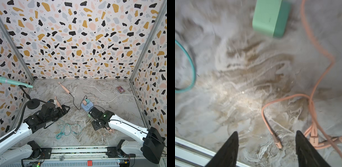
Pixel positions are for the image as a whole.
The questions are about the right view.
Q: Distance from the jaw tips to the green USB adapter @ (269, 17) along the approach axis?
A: Something like 8 cm.
